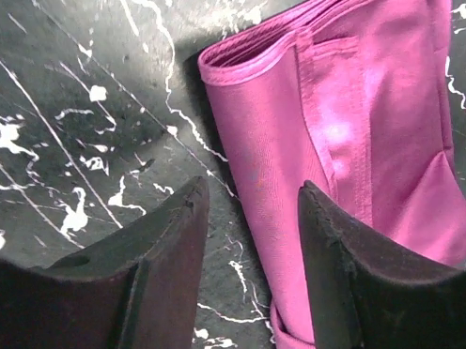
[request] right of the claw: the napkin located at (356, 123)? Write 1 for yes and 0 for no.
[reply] 1
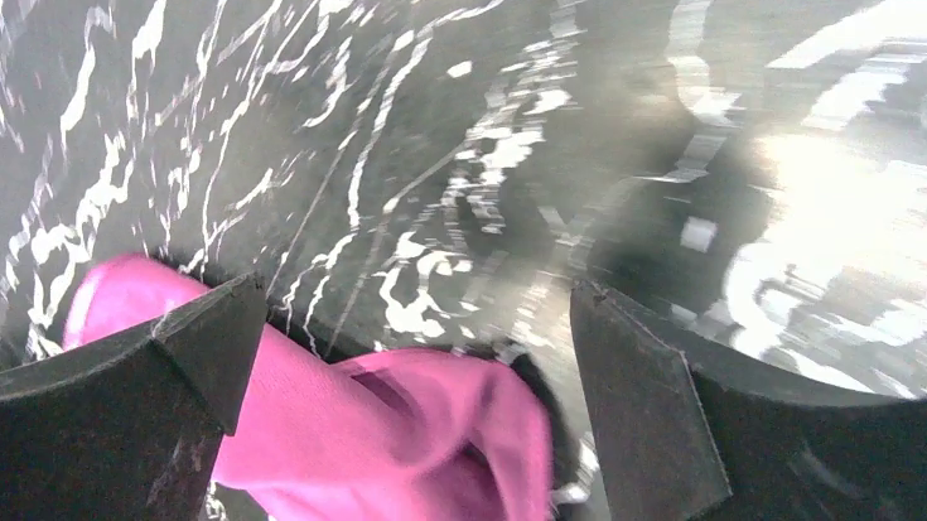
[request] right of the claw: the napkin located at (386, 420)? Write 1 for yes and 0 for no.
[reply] 0
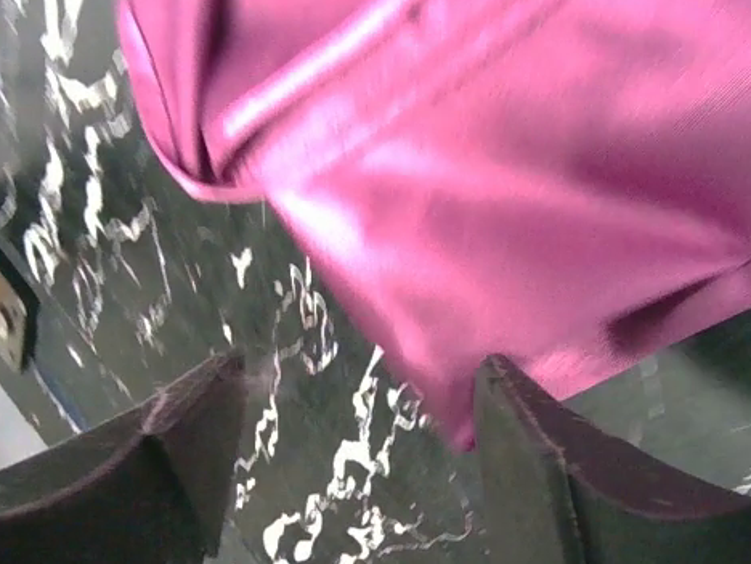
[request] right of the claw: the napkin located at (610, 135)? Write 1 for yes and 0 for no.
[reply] 1
